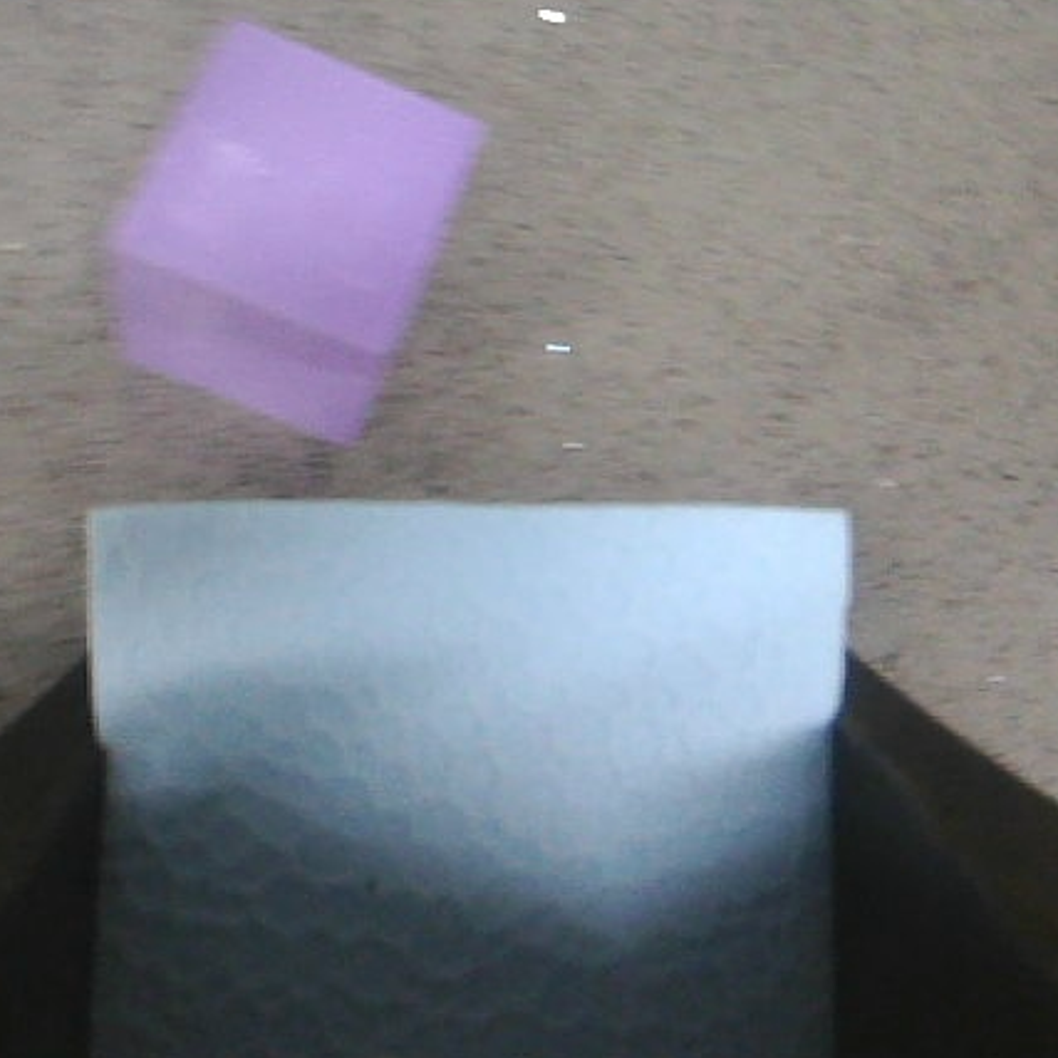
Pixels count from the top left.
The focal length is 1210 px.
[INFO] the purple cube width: 2.3 inches
